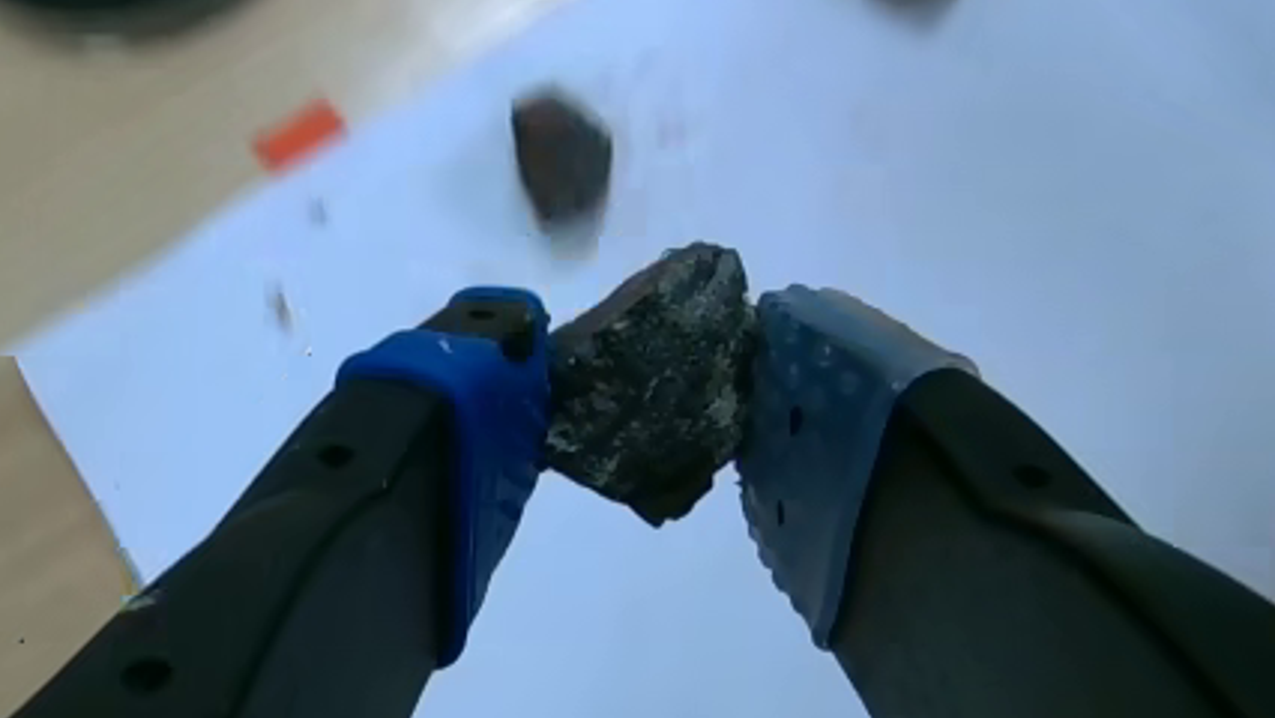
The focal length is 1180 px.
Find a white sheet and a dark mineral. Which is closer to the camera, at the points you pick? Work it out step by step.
White sheet: at (1129, 130), depth ≈ 25.1 cm
Dark mineral: at (653, 366), depth ≈ 13.7 cm
Depths: 13.7 < 25.1
Closer: dark mineral
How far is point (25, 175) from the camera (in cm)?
24.8
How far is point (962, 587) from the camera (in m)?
0.101
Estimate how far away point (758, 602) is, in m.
0.222
